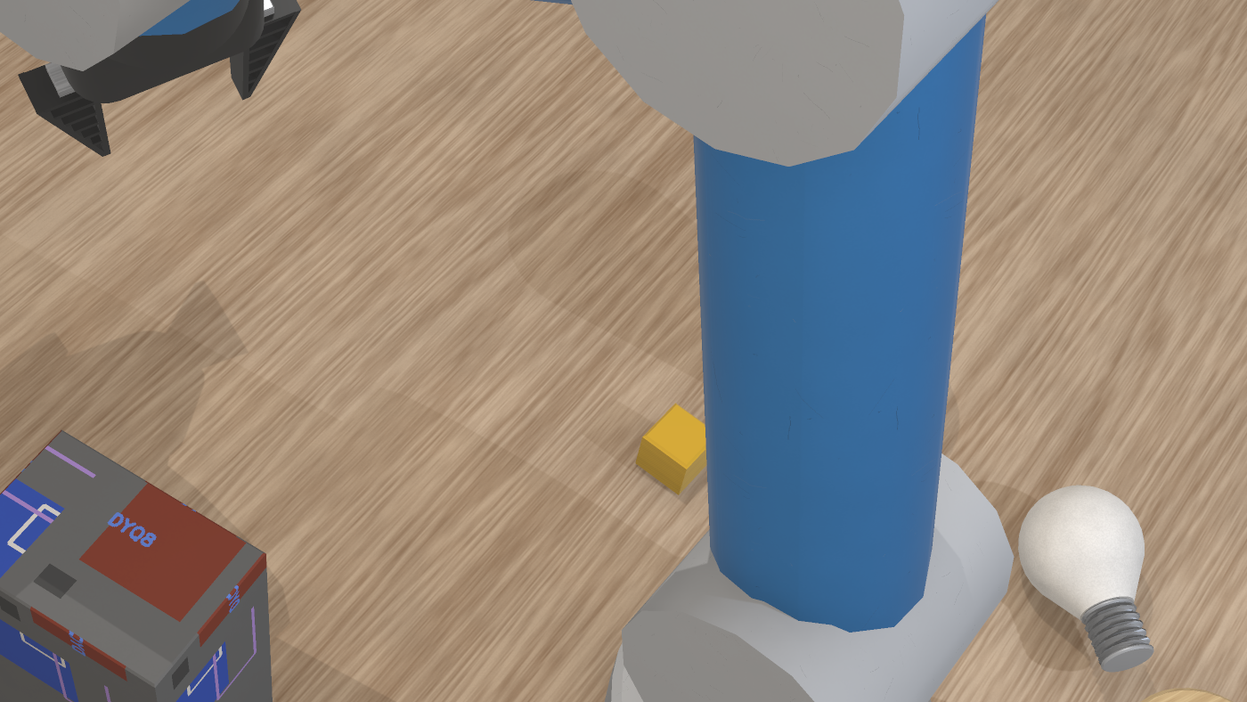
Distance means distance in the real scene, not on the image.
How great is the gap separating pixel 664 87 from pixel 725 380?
13.5 cm

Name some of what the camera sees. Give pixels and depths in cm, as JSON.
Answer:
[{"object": "bulb", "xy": [1089, 567], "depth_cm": 84.6}]

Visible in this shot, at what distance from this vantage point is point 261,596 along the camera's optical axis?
0.678m

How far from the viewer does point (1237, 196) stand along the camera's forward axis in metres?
1.063

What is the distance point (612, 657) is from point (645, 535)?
0.219 feet

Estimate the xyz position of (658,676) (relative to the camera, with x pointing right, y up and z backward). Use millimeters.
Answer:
(14, -127, -719)

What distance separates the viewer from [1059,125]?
1076mm

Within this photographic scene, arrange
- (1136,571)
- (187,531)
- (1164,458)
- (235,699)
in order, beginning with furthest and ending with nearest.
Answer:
(1164,458), (1136,571), (235,699), (187,531)

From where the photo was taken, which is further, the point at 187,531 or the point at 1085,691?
the point at 1085,691

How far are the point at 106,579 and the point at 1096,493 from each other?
458mm

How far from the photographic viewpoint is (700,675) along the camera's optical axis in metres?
0.697

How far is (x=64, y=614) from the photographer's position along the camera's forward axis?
633 mm

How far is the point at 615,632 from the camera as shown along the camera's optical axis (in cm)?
84.7

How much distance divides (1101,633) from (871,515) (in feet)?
0.869

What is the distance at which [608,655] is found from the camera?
33.07 inches

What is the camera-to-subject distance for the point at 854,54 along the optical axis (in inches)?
17.51

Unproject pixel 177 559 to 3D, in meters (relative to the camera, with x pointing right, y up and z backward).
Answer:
(-0.158, -0.074, -0.651)

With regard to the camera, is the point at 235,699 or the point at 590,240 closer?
the point at 235,699
